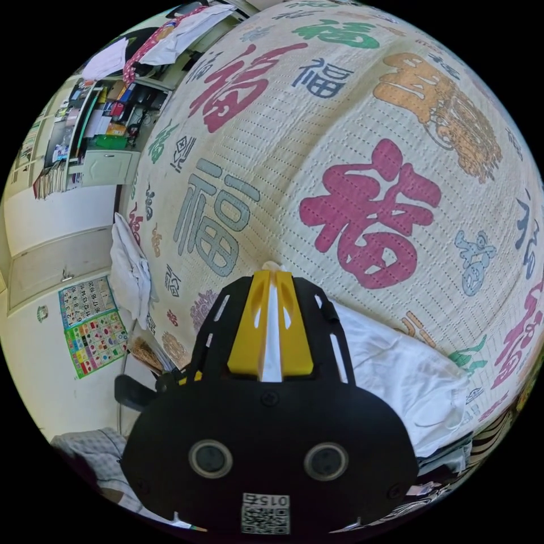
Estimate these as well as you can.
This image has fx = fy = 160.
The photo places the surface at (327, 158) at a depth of 11.2 centimeters.
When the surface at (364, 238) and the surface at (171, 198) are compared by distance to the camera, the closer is the surface at (364, 238).
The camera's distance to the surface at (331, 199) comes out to 12.3 centimeters.
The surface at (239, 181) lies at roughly 15.8 centimeters from the camera.
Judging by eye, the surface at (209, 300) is 23.5 centimeters from the camera.
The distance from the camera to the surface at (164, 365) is 90.0 centimeters.
